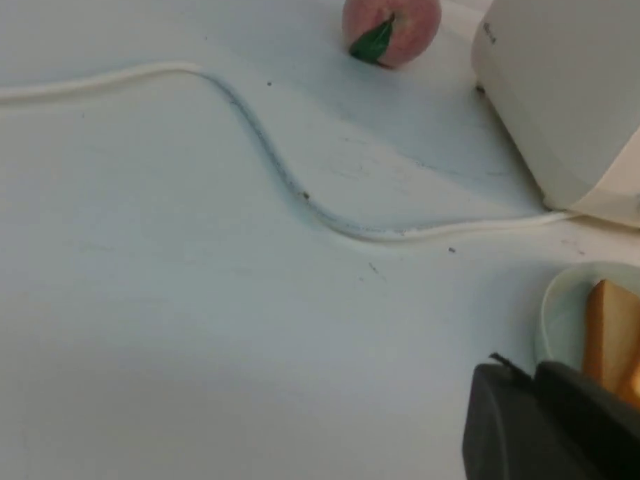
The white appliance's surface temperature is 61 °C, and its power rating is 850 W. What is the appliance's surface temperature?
The appliance's surface temperature is 61 °C.
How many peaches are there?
There is one peach.
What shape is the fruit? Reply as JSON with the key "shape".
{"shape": "round"}
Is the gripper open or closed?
It looks closed.
Which of the plate at (564, 311) and pixel (55, 160) is the camera farther from?
the plate at (564, 311)
